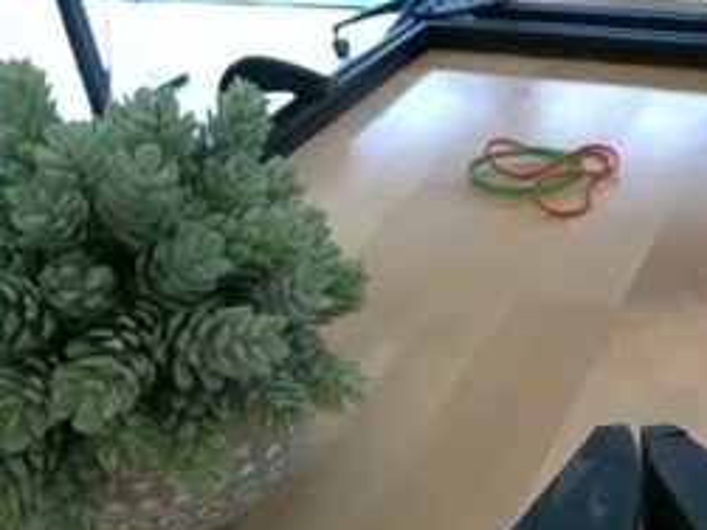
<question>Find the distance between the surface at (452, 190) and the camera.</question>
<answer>about 51.4 cm</answer>
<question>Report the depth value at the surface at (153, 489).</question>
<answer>about 27.9 cm</answer>
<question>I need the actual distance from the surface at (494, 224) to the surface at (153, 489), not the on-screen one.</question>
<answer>about 25.1 cm</answer>
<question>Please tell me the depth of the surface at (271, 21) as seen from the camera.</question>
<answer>about 386.1 cm</answer>
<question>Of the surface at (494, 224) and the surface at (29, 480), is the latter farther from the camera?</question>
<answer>nope</answer>
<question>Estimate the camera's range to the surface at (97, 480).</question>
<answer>about 26.2 cm</answer>
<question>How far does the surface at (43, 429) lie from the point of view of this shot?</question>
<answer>about 23.5 cm</answer>
